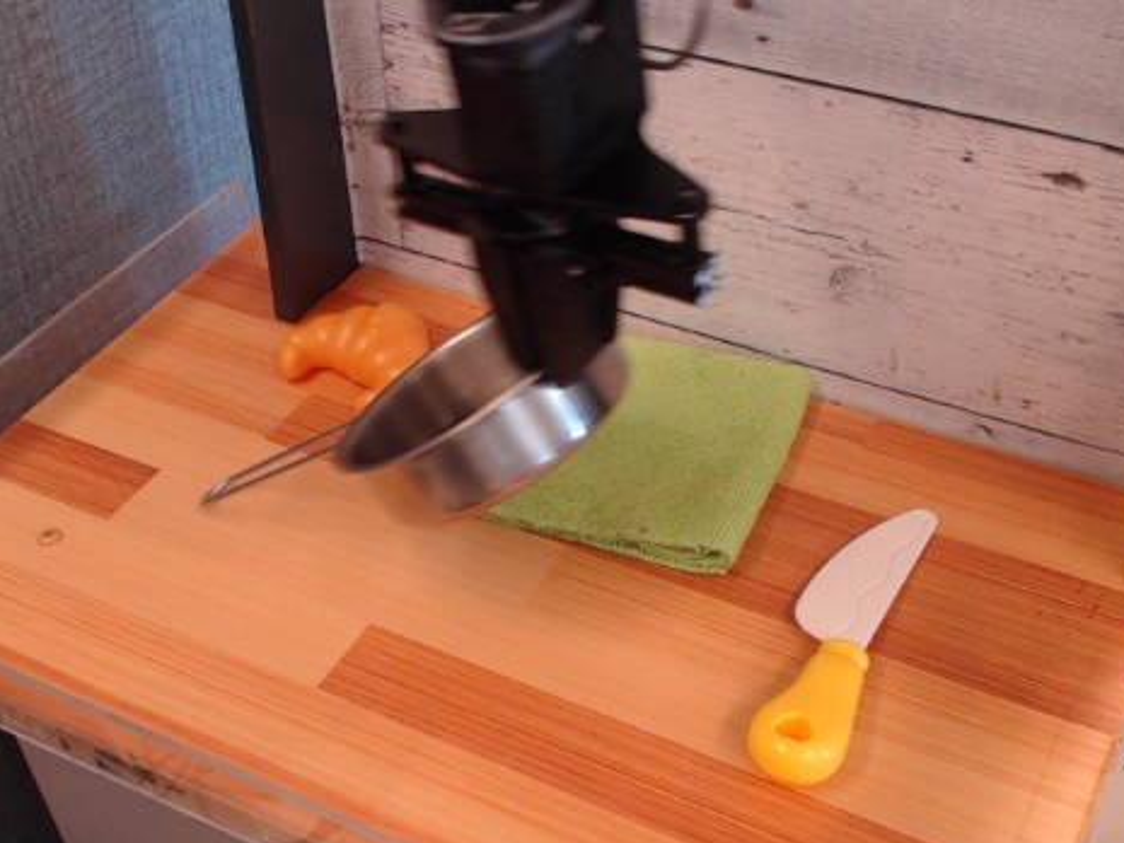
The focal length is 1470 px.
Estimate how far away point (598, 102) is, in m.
0.37
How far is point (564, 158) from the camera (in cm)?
36.7
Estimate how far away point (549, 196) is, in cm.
37.1
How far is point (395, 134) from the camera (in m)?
0.40
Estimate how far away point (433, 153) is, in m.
0.39
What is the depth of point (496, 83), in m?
0.35
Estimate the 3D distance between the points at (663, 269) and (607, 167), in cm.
2.9
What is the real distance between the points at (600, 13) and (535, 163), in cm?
3.9
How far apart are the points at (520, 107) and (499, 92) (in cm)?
0.7
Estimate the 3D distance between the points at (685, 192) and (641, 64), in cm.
4.3
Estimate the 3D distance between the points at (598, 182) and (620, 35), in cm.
3.7
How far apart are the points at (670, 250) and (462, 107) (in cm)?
6.3
